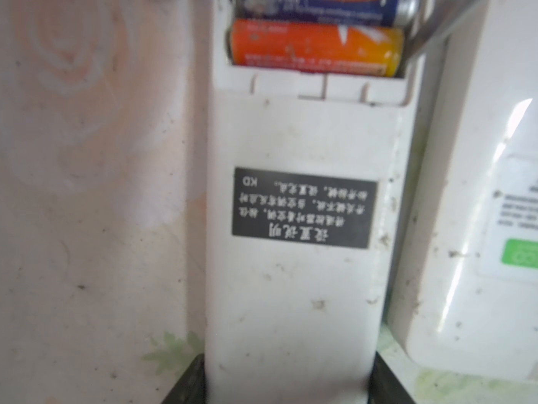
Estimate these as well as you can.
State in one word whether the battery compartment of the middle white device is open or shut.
Open
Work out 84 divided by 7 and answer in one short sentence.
84 divided by 7 is 12.
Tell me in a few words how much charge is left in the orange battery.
Can't tell from the photo.
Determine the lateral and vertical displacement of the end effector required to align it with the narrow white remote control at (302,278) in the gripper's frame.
right 0.2 inches / up 1.6 inches
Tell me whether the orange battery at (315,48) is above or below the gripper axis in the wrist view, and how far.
up 3.7 inches
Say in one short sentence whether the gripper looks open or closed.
The gripper's fingers are apart, on either side of the white device.
